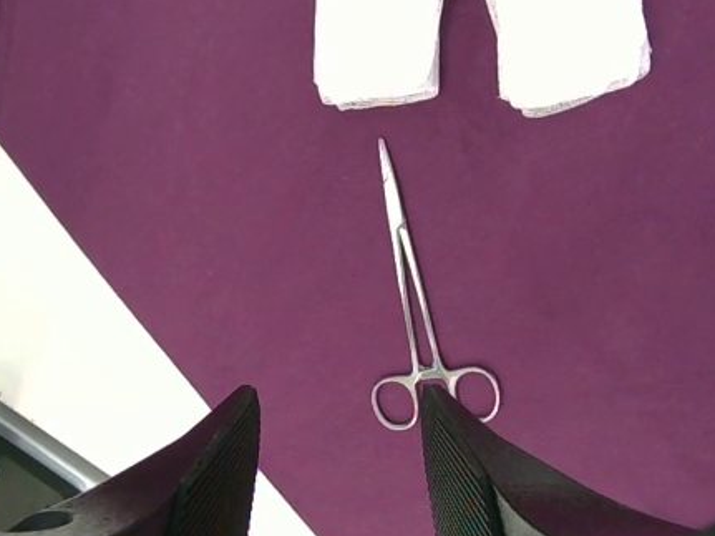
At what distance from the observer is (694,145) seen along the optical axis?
23.8 cm

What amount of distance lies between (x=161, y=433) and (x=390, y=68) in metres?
0.213

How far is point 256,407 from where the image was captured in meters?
0.135

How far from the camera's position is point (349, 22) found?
0.838 ft

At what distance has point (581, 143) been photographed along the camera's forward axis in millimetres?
249

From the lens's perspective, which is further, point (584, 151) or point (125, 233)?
point (125, 233)

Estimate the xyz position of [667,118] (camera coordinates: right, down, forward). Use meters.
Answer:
(0.113, -0.054, 0.239)

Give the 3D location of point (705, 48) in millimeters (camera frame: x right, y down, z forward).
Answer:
(123, -77, 232)

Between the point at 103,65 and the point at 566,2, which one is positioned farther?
the point at 103,65

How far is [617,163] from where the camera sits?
0.246 meters

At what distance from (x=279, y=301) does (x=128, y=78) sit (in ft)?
0.406

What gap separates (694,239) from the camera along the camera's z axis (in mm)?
243

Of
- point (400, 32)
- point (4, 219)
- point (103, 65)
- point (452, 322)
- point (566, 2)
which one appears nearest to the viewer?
point (566, 2)

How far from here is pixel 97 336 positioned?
1.081 feet

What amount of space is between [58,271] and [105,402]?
0.240 ft

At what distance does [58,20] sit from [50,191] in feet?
0.265

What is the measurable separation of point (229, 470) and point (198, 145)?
214mm

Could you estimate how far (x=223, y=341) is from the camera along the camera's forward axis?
0.307 meters

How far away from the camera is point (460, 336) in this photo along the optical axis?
27.4 cm

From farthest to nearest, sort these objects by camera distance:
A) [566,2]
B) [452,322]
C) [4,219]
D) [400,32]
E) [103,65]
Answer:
1. [4,219]
2. [103,65]
3. [452,322]
4. [400,32]
5. [566,2]

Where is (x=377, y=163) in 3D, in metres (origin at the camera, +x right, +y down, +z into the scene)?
(0.008, -0.043, 0.272)

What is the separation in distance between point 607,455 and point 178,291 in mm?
207

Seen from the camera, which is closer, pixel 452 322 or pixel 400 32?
pixel 400 32
